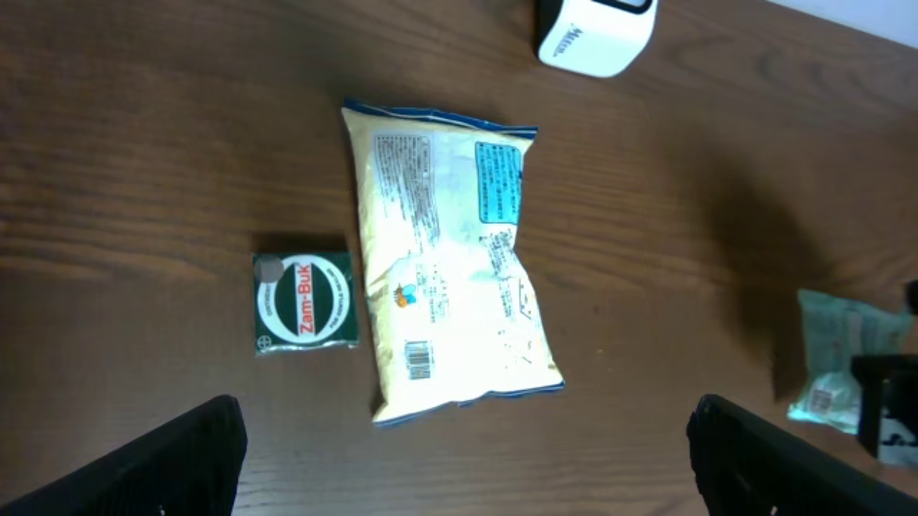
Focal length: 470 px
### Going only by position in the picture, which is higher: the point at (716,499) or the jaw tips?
In the picture, the jaw tips appear higher than the point at (716,499).

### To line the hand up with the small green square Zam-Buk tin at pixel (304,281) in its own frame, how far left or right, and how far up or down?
Move 3.9 inches left and 2.8 inches down.

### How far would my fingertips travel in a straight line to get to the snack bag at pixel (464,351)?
8.3 inches in a straight line.

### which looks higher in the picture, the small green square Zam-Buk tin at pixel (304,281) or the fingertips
The small green square Zam-Buk tin at pixel (304,281) is higher in the picture.

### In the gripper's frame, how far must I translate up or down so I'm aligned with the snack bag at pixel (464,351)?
Shift 4.6 inches down.

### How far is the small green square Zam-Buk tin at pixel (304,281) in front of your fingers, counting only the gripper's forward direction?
7.4 inches along the approach axis.

